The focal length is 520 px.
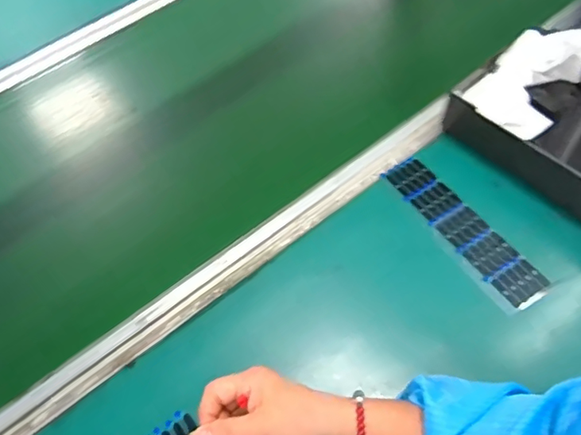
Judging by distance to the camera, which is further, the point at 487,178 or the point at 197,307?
the point at 487,178

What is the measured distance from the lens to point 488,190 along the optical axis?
2.032ft

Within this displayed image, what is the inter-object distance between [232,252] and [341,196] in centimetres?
13.7

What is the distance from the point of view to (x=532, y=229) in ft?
1.971

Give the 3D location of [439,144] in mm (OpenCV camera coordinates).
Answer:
(172, -82, 632)

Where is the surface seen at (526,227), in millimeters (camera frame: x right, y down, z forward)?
(263, 14, 605)

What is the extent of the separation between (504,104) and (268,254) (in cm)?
32.3

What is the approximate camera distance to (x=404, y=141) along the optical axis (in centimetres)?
63.1

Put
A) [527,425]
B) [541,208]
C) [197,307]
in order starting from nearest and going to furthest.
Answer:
[527,425] → [197,307] → [541,208]

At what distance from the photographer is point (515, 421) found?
383 mm

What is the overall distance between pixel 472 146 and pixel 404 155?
0.073 m

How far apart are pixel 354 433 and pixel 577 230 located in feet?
1.110

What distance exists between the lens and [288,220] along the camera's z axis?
1.855 feet

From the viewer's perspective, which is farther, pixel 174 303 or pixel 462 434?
pixel 174 303

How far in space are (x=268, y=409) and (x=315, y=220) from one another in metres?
0.237

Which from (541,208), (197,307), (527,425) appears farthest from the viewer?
(541,208)

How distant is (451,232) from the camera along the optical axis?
0.557 m

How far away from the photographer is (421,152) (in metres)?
0.639

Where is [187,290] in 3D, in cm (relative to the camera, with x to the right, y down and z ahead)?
(-11.0, 7.9, 54.4)

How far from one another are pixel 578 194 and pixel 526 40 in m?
0.195

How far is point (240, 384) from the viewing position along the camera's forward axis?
0.399 m

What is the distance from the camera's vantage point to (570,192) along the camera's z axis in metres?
0.549

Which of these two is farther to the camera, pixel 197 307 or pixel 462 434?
pixel 197 307
